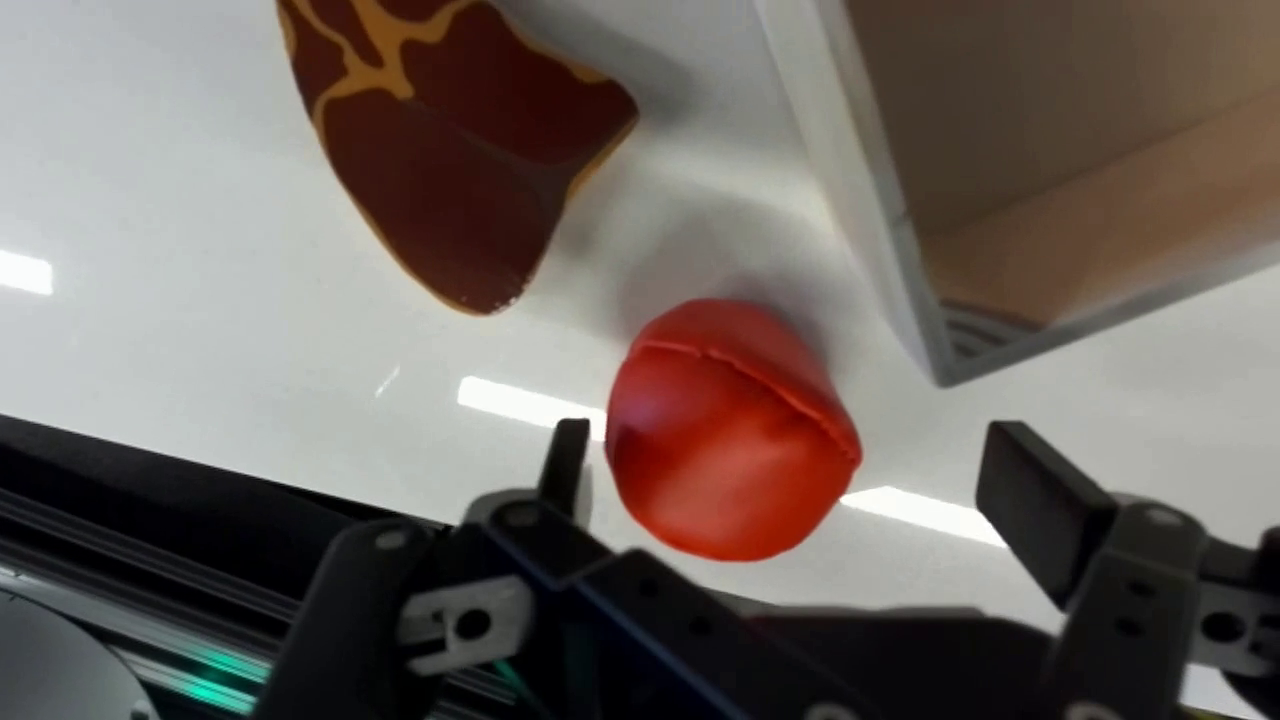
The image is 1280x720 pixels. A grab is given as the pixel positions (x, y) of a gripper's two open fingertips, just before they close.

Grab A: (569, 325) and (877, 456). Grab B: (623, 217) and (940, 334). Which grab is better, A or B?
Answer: A

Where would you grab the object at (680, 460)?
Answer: [[557, 349], [858, 482]]

